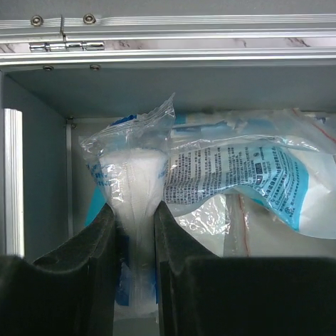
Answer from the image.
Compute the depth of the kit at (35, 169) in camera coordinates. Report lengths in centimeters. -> 15.0 centimeters.
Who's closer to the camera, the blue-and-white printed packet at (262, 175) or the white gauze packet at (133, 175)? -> The white gauze packet.
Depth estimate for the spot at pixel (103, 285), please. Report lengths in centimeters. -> 7.0 centimeters.
